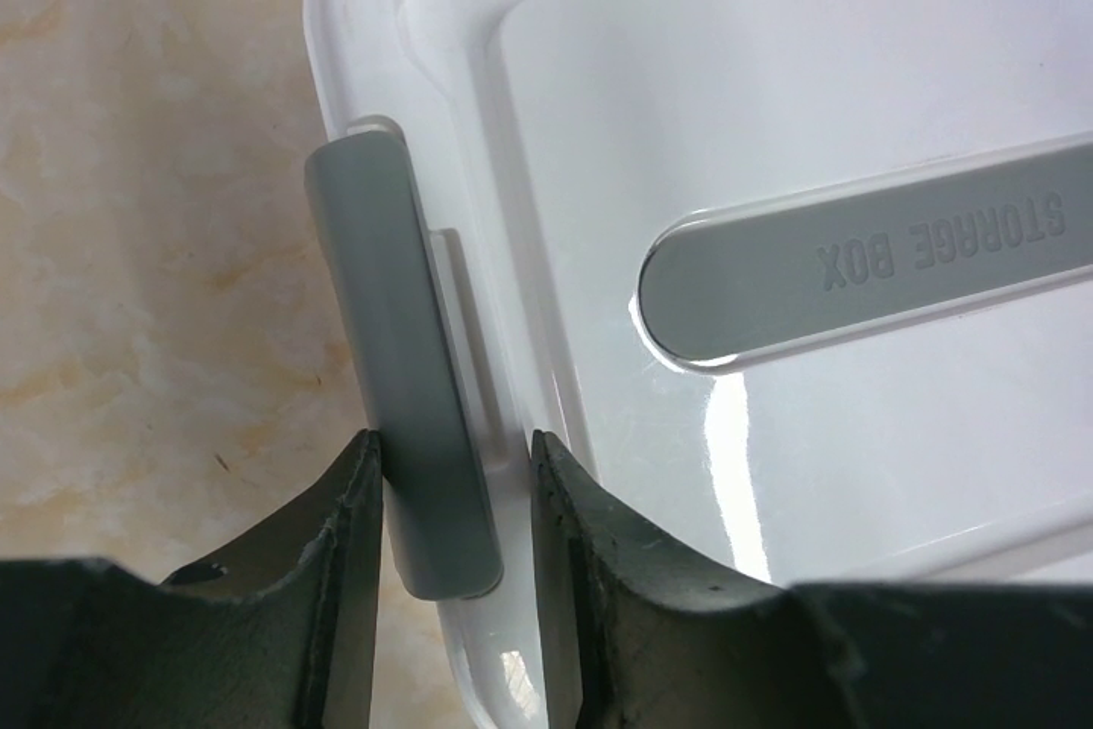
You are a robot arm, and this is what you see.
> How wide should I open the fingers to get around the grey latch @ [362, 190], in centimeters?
About 1.9 cm, judging by the image.
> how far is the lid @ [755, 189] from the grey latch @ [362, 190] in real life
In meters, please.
Just about 0.093 m.
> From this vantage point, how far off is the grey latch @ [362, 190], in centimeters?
It's about 12.8 cm away.
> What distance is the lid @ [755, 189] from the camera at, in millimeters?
The depth is 154 mm.
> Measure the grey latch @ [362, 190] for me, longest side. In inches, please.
It's about 3.8 in long.
